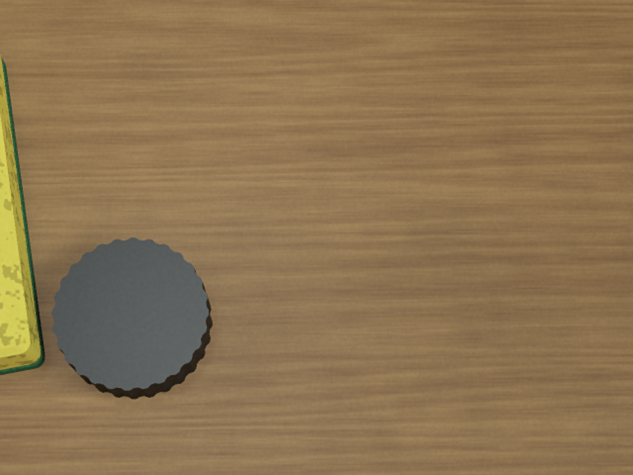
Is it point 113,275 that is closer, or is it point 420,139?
point 113,275

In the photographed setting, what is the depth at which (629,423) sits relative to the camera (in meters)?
0.39

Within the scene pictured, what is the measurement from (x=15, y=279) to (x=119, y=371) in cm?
4.1

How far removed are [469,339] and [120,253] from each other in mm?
110

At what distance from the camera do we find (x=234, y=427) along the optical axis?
386 mm

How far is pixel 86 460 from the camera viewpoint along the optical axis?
15.06 inches

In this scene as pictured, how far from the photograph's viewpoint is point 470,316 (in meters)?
0.40

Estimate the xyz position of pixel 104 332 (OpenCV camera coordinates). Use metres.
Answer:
(-0.063, 0.028, 0.379)

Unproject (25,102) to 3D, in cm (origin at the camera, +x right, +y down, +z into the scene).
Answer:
(-9.5, -4.4, 41.6)

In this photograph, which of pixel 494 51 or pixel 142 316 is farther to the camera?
pixel 494 51

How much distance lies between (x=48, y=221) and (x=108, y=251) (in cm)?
3.0

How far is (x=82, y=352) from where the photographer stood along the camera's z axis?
0.38m

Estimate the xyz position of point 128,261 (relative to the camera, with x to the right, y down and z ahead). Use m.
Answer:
(-0.057, 0.007, 0.385)

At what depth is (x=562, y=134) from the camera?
0.41 metres

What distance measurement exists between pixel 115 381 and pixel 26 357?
0.089 feet

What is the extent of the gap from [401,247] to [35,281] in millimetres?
115

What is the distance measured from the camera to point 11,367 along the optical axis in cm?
38.2

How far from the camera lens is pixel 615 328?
1.295ft

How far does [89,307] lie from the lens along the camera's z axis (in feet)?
1.25

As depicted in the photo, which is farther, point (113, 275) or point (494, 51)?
point (494, 51)

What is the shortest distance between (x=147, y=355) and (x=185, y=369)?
0.01 meters
